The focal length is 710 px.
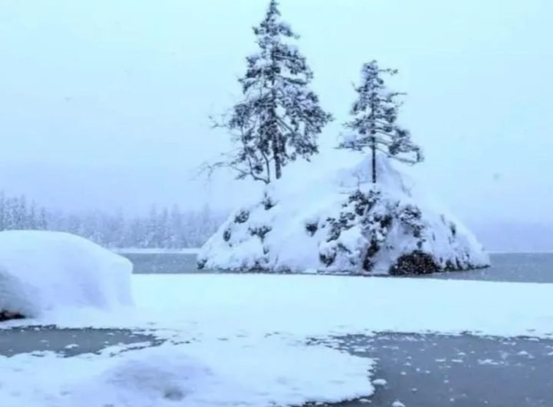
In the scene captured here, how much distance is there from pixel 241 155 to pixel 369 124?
8994 millimetres

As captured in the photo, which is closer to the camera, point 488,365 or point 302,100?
point 488,365

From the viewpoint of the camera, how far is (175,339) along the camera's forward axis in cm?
964

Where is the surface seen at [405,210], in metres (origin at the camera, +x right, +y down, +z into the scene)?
(6.38, 0.32, 34.88)

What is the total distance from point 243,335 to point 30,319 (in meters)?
4.24

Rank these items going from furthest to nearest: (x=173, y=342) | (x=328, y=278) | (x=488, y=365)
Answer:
(x=328, y=278) → (x=173, y=342) → (x=488, y=365)

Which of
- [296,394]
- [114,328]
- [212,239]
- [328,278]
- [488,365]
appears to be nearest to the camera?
[296,394]

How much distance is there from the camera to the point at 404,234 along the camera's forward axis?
34875mm

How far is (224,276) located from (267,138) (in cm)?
1898

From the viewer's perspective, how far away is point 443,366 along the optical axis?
25.6 ft

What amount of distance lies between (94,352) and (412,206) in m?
28.0

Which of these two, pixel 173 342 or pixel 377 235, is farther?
pixel 377 235

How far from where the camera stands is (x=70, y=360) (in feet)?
26.1

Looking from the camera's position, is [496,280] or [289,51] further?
[289,51]

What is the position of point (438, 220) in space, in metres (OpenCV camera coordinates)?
(8.44, 0.90, 36.78)

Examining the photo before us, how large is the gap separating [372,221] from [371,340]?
973 inches

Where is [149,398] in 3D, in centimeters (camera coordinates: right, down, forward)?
(-109, 167, 608)

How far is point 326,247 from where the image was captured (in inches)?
1316

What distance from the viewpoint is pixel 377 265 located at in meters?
34.0

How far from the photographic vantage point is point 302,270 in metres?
34.0

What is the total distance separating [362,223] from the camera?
34.1m

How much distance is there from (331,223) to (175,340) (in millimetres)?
25664

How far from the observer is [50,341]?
9.68m
